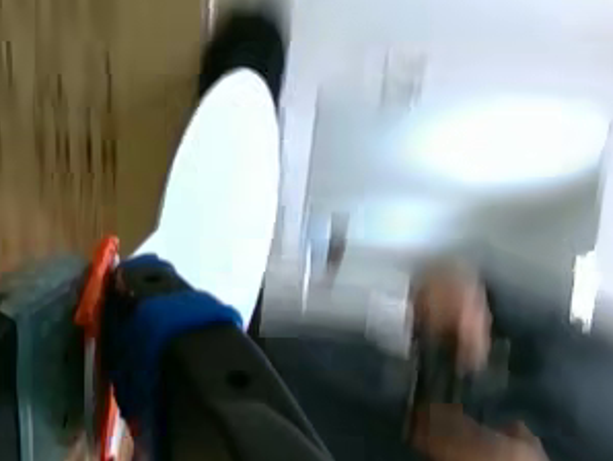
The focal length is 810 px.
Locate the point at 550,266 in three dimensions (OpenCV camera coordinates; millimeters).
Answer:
(802, 124, 2835)

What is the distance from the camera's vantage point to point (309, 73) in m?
2.775

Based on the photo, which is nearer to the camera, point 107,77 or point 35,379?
point 35,379

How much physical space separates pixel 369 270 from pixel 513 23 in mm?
964

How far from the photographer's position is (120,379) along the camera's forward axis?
9.9cm

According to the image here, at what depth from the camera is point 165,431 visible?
3.62 inches

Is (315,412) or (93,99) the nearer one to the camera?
(93,99)

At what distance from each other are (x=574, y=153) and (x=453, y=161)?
0.377m

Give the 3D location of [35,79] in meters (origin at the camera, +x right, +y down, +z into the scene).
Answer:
(-0.055, -0.031, 0.161)

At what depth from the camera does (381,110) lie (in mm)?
2781

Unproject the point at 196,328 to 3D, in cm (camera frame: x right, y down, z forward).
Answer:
(-1.3, 1.1, 9.1)

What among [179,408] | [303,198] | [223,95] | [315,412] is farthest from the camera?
[303,198]

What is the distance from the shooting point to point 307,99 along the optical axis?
9.177 ft

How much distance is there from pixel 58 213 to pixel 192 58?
4.7 centimetres

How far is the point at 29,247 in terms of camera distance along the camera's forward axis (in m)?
0.177

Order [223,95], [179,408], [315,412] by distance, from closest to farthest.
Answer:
[179,408] < [223,95] < [315,412]

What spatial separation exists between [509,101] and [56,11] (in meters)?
2.687

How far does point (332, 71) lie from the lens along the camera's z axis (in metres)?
2.767

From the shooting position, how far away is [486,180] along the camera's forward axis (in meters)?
2.792

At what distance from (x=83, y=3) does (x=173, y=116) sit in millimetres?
28

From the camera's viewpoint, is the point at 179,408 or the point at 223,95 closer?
the point at 179,408

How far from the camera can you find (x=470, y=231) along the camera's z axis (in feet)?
9.328

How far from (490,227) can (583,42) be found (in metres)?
0.639
